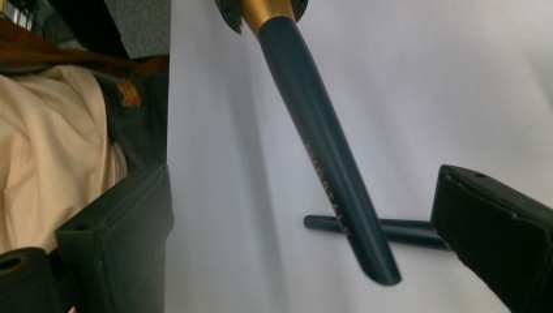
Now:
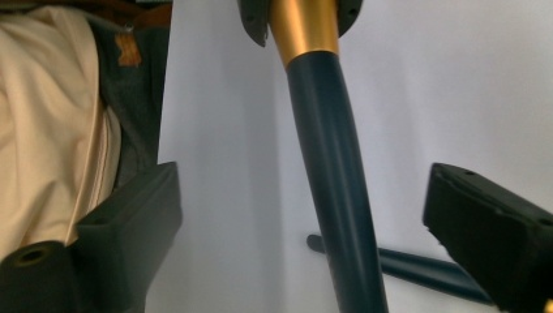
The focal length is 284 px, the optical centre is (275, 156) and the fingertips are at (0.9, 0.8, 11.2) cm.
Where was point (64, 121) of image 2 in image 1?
[78, 156]
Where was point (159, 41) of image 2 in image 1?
[155, 84]
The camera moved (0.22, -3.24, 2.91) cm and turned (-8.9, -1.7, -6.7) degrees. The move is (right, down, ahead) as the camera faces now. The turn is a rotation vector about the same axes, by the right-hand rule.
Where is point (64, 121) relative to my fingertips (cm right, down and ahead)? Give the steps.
Same point in image 1: (78, 156)
Lens distortion: small
Corrected for the turn = (78, 156) rotated by (8.9, 1.7, 6.7) degrees = (91, 89)
Parallax in y = 89 - 121 = -32 px
Pixels from centre = 89 - 156 = -67 px
Depth = (focal length * move down - pixels from centre * move ahead) / parallax = (284 * (-3.24) - (-67) * 2.91) / (-32) = (-920.16 - (-194.97)) / (-32) = -725.19 / (-32) = 22.7 cm
Right of the camera ~ -17.1 cm
Down from the camera ~ -2.8 cm
From the fingertips = (right, down, depth) - fingertips = (-17.1, -2.8, 22.7) - (0.9, 0.8, 11.2) = (-18.0, -3.6, 11.5) cm
Between the fingers? no
